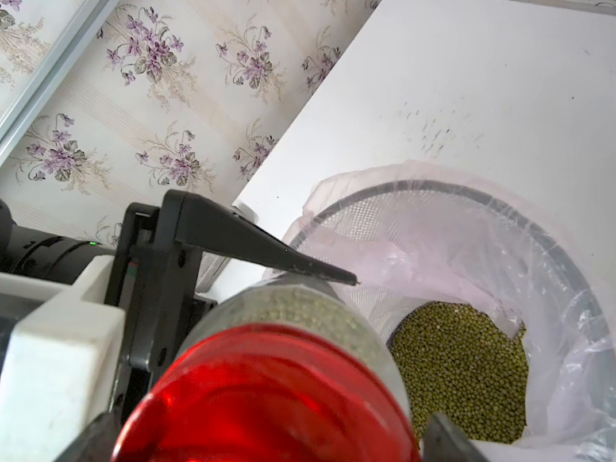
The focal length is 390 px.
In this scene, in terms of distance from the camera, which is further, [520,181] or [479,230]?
[520,181]

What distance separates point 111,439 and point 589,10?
2.479ft

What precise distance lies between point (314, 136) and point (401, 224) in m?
0.44

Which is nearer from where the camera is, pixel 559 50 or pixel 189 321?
pixel 189 321

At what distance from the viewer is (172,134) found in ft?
2.25

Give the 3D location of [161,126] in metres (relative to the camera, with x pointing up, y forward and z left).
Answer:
(0.177, 0.664, 0.266)

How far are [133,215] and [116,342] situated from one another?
3.04 inches

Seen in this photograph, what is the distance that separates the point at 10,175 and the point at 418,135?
2.102 feet

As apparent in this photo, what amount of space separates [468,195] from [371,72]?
517mm

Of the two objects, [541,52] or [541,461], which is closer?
[541,461]

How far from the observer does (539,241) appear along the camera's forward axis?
0.25 m

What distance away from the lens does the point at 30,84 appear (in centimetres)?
48.8

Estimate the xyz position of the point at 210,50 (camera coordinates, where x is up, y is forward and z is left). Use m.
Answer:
(0.298, 0.657, 0.175)

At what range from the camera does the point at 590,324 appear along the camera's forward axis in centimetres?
22.5

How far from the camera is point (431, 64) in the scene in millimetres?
673

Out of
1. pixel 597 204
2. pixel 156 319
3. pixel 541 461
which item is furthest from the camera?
pixel 597 204

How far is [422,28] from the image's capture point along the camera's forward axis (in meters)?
0.71

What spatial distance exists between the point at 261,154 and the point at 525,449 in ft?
2.30

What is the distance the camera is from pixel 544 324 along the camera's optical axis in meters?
0.26

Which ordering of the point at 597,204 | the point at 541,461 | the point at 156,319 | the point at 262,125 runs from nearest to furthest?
the point at 156,319 → the point at 541,461 → the point at 597,204 → the point at 262,125

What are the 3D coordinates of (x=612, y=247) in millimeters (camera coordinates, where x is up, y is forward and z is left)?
(-16, 471, -335)

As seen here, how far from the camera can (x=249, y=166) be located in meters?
0.84

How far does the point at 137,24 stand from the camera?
1.838 feet
